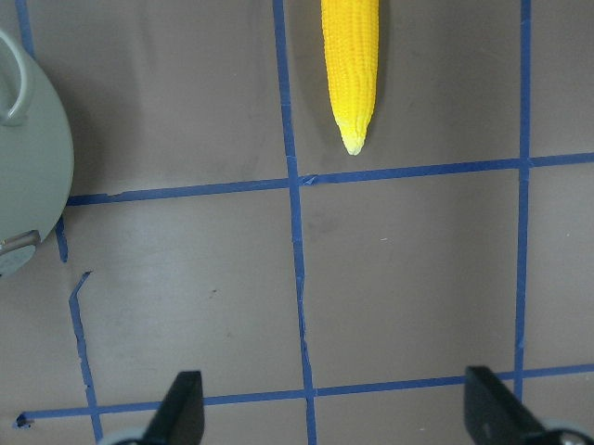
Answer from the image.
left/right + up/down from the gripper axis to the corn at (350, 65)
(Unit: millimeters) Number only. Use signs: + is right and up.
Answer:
[32, 175]
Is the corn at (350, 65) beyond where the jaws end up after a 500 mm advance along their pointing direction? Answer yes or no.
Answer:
No.
